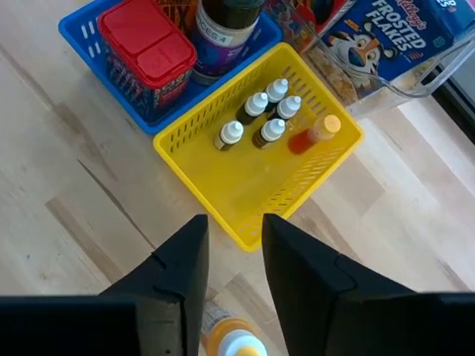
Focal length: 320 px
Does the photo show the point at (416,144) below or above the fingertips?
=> above
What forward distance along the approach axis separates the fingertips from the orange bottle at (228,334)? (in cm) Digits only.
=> 5.5
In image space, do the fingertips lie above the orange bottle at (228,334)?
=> yes
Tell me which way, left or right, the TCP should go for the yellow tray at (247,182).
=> right
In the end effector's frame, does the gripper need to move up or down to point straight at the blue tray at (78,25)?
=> up
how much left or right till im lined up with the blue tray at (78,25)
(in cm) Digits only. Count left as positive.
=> 11.5
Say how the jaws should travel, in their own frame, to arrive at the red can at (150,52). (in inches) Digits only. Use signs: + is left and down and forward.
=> [2.1, -2.3, 5.6]
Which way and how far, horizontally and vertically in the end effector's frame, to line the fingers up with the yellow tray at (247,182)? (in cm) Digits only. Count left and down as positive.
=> [-2.3, 5.8]
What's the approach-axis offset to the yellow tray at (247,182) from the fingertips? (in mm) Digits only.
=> 191
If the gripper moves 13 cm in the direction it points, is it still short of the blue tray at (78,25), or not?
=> yes
